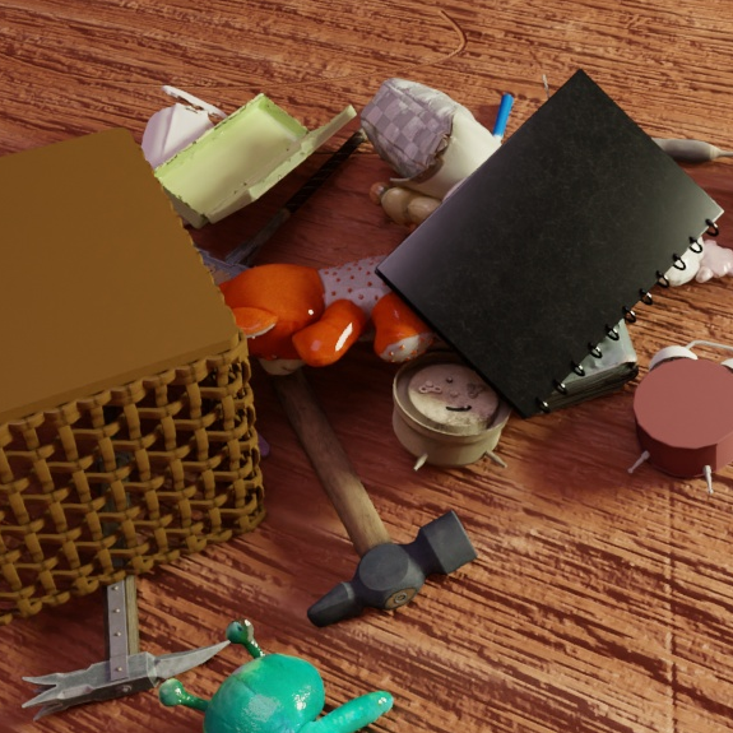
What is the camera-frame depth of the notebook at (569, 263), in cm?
90.0
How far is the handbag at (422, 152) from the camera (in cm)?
106.2
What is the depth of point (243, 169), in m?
1.08
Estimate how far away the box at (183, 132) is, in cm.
116.3
